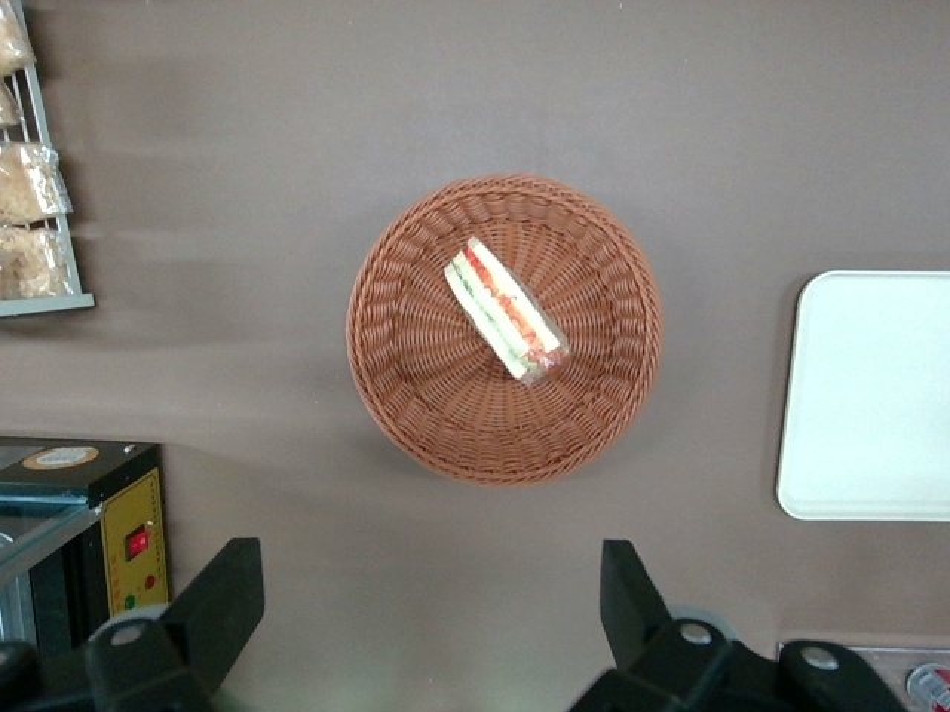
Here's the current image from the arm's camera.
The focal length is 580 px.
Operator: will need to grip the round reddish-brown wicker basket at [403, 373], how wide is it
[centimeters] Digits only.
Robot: 29.3
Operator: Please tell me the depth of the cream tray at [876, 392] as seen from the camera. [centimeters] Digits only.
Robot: 59.6
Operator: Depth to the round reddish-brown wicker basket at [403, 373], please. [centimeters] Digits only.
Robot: 58.8
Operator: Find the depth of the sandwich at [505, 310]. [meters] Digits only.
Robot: 0.491
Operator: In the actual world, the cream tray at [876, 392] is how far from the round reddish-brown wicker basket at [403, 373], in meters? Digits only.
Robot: 0.493
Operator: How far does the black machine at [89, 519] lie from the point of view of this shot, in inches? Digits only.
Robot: 19.7
